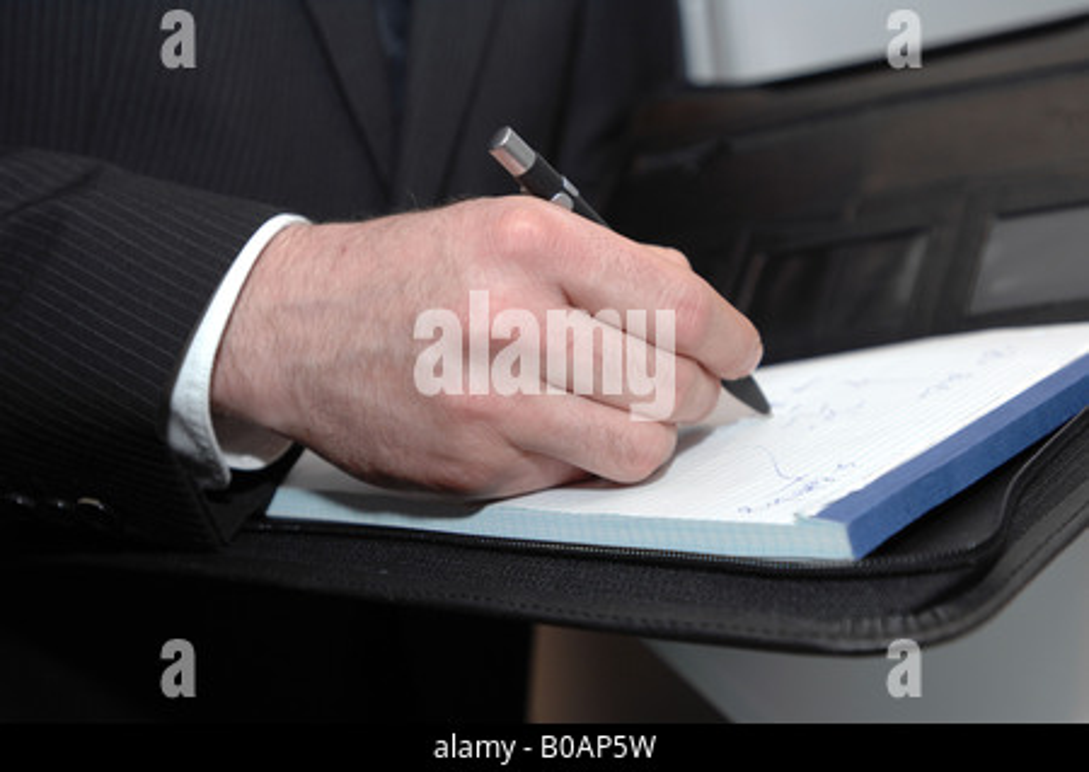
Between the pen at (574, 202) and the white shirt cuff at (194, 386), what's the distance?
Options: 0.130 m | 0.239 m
0.130 m
